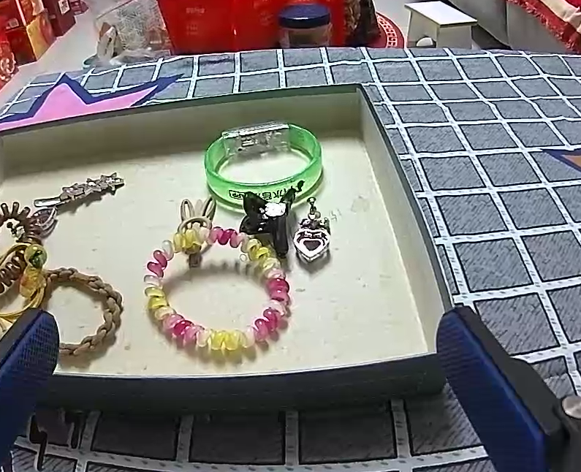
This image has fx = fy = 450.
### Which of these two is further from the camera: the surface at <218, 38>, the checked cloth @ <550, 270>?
The surface at <218, 38>.

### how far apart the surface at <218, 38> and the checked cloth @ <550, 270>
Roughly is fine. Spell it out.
Sixty-five centimetres.

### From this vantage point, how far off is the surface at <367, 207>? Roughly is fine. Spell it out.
Twenty-six centimetres.

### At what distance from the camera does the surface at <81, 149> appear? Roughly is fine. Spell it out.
Thirty-one centimetres.

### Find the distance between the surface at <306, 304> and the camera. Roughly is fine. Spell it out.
Twenty-one centimetres.

